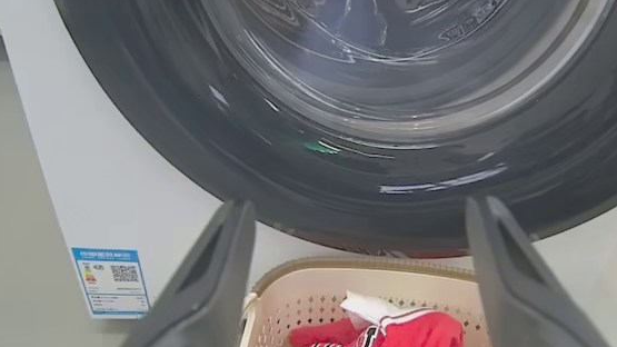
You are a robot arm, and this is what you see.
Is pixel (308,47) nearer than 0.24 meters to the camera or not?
nope
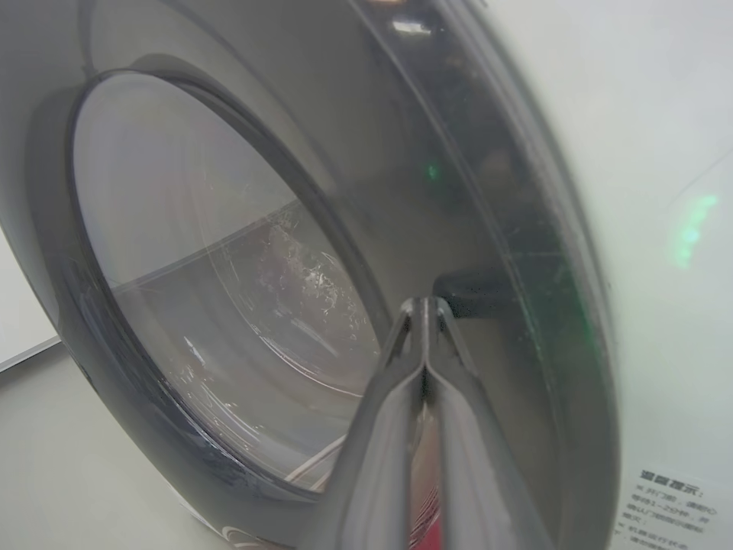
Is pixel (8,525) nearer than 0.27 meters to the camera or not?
nope
